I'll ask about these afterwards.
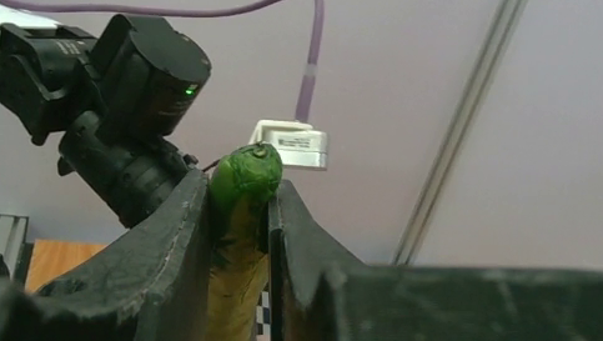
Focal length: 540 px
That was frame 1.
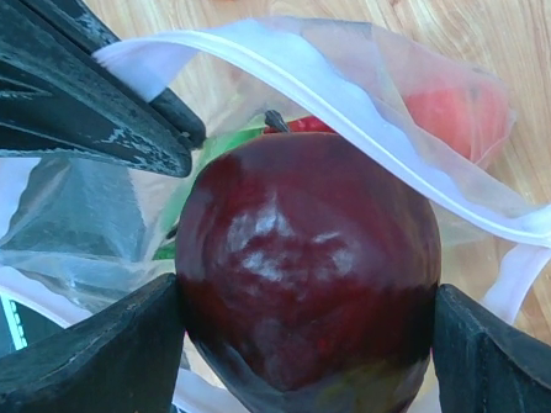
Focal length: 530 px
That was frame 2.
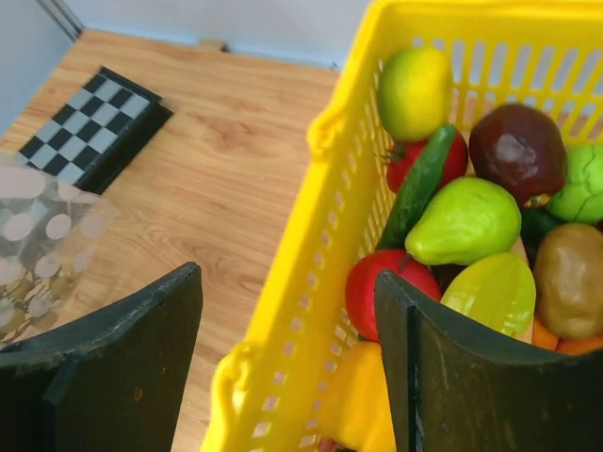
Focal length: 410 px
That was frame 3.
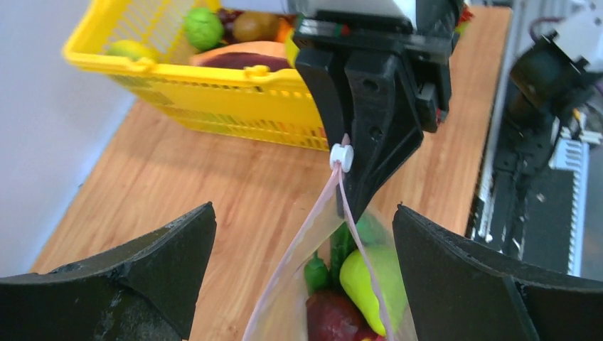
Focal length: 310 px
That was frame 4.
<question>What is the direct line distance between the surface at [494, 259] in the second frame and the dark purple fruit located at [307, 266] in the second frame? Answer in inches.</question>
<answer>12.3</answer>
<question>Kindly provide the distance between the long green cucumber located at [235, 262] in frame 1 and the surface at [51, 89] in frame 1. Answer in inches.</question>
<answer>12.3</answer>
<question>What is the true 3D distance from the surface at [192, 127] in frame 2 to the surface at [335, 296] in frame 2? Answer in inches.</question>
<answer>2.2</answer>
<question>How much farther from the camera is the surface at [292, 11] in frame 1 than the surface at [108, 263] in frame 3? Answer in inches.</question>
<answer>10.9</answer>
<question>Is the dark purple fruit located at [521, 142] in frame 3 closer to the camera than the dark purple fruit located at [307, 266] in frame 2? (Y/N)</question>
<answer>N.</answer>
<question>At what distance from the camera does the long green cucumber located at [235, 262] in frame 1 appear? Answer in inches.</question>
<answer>3.4</answer>
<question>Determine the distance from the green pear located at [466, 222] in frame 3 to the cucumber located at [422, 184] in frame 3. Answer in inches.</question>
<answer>1.9</answer>
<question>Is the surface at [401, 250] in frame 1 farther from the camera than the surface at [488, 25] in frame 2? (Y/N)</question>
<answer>Y.</answer>
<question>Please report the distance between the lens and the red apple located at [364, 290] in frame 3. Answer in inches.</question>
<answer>12.3</answer>
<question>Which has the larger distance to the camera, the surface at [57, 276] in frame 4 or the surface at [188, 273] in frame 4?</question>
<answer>surface at [188, 273] in frame 4</answer>
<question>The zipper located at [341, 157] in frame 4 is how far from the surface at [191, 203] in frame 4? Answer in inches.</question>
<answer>17.5</answer>
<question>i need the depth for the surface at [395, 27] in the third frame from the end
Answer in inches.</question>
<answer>16.6</answer>
